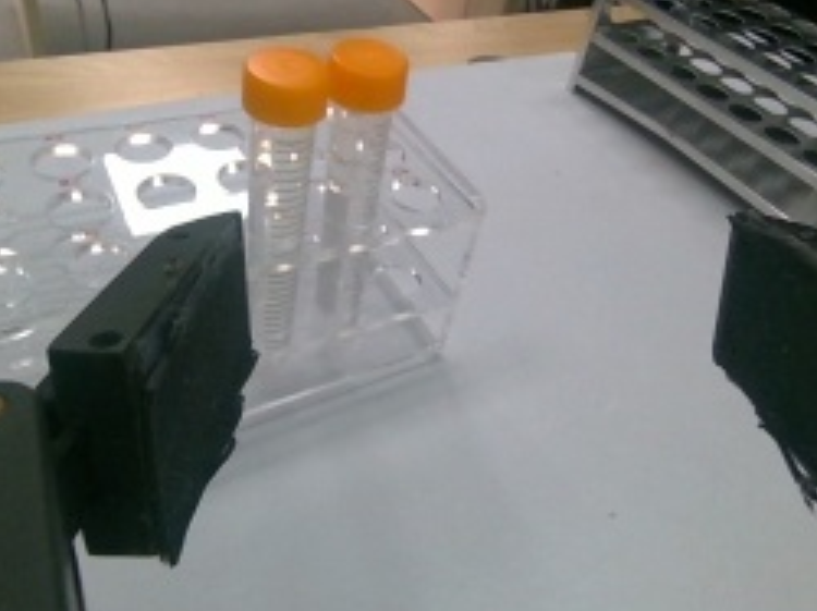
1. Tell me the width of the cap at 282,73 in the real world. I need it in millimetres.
around 19 mm
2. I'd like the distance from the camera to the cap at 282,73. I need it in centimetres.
around 16.8 cm
